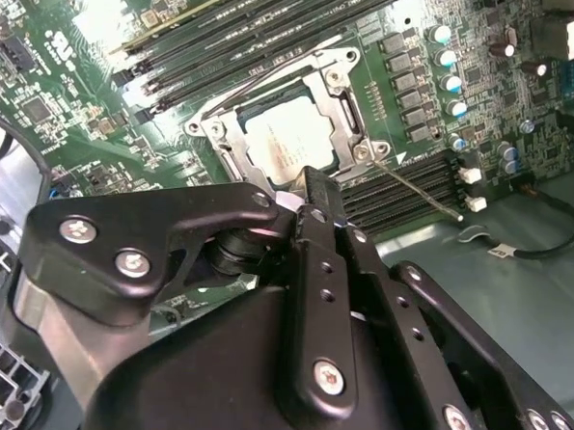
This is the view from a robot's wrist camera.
**Tell me how far into the scene point <88, 240> sits, measured from the camera. In cm, please.**
6.9 cm

**Camera distance of point <417, 92> in cm?**
20.6 cm

**Please tell me the depth of point <13, 236> as seen from the camera. In cm, please.**
26.7 cm

**Find out if point <47, 35> is farther than 10 cm from the camera**
yes

**How far away does point <12, 148> sit from the point where this was shot in cm?**
23.6 cm

